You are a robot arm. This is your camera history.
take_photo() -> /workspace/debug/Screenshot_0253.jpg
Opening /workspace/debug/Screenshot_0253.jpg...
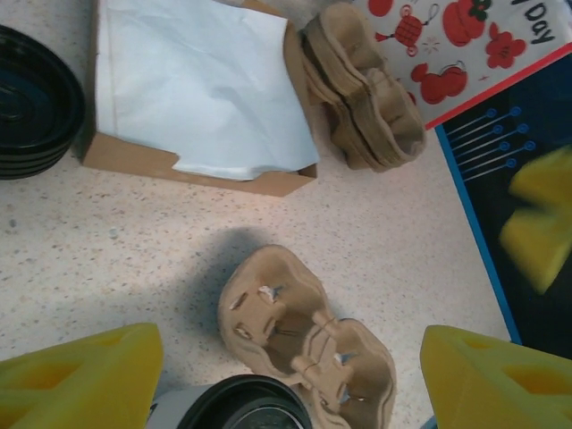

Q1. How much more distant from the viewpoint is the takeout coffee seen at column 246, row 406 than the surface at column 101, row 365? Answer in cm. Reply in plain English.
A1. Roughly 10.4 cm.

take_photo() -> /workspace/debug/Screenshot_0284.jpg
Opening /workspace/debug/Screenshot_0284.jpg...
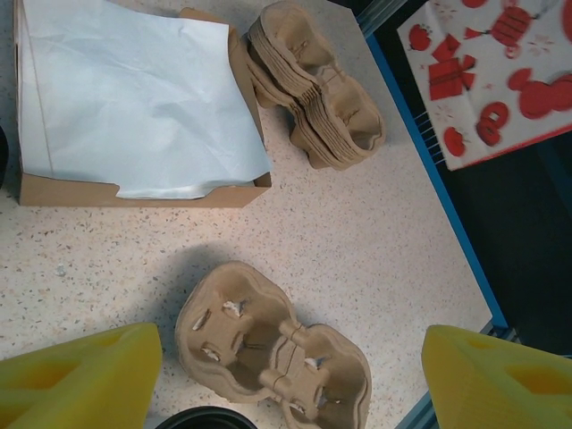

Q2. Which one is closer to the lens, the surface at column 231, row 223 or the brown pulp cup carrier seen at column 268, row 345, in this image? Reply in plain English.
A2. Should be the brown pulp cup carrier seen at column 268, row 345.

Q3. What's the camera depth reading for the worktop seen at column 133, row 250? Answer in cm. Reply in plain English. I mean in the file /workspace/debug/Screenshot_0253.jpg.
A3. About 27.9 cm.

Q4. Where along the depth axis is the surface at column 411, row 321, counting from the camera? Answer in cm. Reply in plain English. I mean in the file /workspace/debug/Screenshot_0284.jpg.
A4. Depth: 50.2 cm.

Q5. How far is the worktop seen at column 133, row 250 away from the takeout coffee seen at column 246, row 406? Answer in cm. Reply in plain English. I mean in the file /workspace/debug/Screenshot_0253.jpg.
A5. About 16.3 cm apart.

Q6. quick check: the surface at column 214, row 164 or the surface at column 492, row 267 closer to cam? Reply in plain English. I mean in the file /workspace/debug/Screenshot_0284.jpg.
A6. Should be the surface at column 214, row 164.

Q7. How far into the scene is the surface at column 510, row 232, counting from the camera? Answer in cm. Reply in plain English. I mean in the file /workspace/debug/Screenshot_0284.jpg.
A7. 66.7 cm, roughly.

